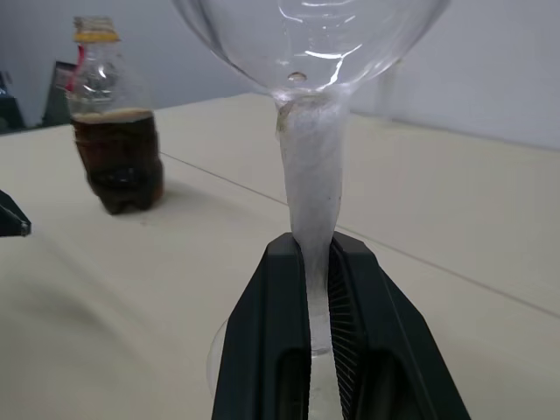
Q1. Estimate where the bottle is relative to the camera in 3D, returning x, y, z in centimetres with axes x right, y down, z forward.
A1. (-13.0, -8.2, 27.2)

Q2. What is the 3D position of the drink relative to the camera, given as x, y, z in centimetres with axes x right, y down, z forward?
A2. (-12.8, -5.5, 28.1)

